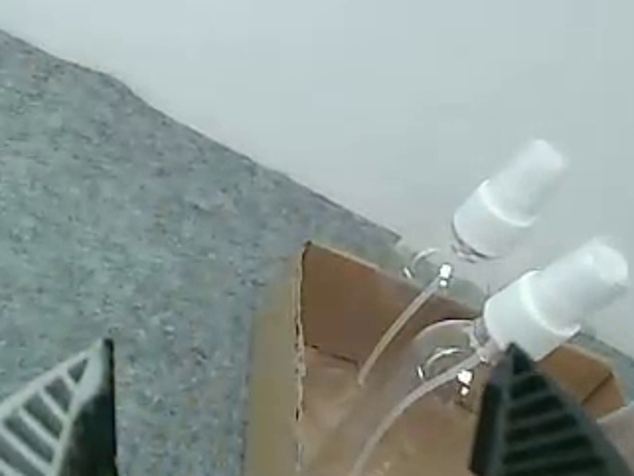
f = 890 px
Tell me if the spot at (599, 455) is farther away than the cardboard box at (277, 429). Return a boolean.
false
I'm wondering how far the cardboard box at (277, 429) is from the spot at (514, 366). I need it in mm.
Just about 196mm.
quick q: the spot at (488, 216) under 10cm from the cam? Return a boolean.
false
